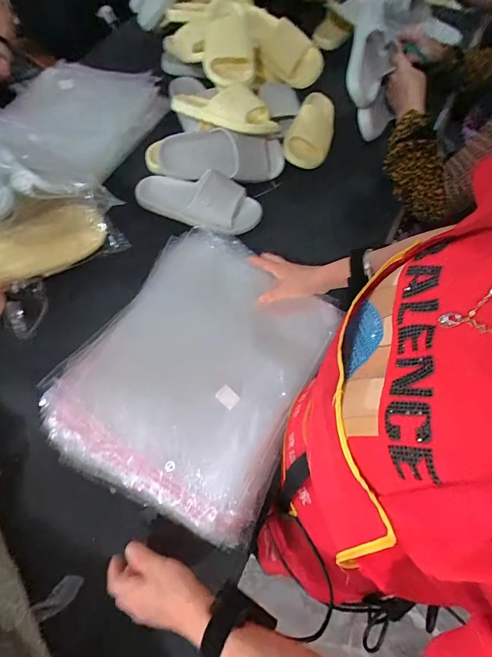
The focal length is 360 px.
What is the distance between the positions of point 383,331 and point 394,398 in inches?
2.20

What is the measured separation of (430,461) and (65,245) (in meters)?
0.695

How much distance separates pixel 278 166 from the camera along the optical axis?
2.593 feet

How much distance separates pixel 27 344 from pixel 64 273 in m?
0.146

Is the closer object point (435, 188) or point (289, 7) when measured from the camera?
point (435, 188)

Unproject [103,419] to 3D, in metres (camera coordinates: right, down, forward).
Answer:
(-0.208, 0.133, 0.528)

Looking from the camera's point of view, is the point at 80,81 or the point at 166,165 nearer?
the point at 166,165

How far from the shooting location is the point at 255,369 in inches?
22.64

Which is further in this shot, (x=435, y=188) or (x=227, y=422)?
(x=435, y=188)

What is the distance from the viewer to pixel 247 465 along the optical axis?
0.497 meters

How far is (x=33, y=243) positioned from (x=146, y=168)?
31.0 cm

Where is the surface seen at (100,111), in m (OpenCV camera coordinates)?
(-0.378, -0.564, 0.941)

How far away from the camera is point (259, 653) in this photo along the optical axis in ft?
1.010

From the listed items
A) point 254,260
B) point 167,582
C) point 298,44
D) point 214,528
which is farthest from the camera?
point 298,44

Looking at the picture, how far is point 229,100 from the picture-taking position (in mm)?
688

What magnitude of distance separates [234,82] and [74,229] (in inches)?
17.60

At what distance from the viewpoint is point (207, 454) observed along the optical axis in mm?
513

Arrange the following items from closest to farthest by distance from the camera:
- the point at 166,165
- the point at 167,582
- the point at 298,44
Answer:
1. the point at 167,582
2. the point at 166,165
3. the point at 298,44

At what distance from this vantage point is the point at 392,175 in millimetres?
773

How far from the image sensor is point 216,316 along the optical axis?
598mm

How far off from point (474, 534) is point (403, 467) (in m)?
0.043

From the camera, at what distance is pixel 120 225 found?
741 mm

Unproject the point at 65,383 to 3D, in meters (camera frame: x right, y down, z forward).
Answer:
(-0.261, 0.079, 0.524)
